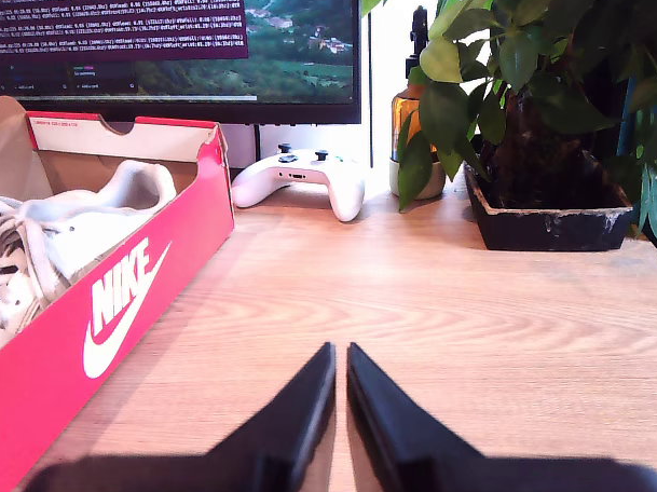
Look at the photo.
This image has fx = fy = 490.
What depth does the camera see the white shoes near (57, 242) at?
I'd estimate 12.8 inches.
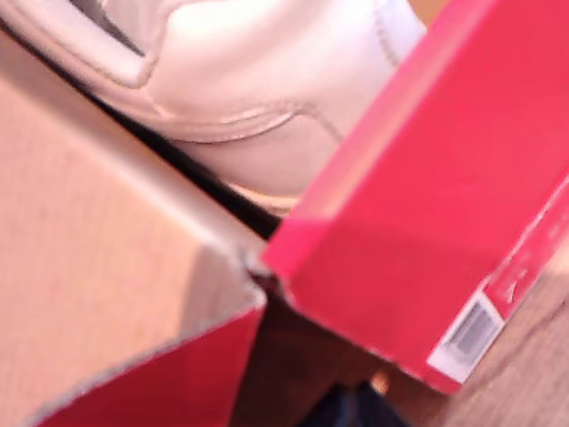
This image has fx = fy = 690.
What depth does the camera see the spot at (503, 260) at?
I'd estimate 5.5 inches.
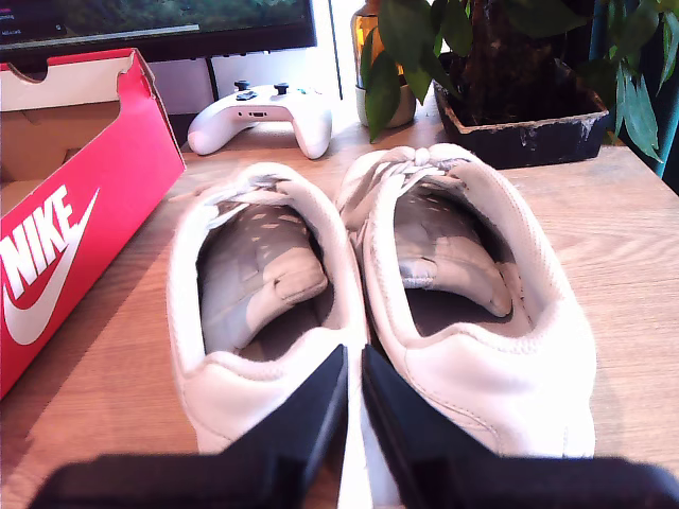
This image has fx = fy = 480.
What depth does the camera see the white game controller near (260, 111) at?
I'd estimate 19.0 inches.
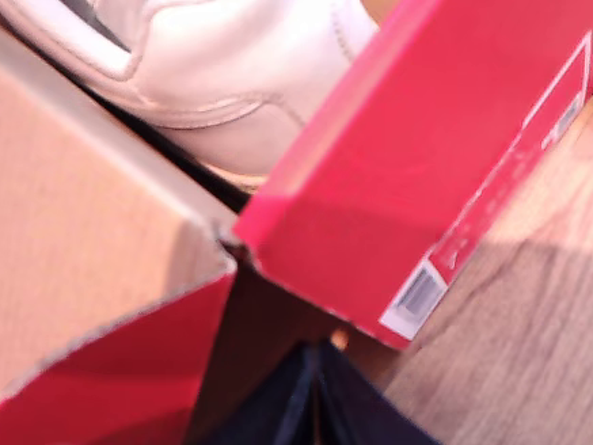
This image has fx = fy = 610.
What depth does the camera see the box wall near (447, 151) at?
I'd estimate 4.6 inches.
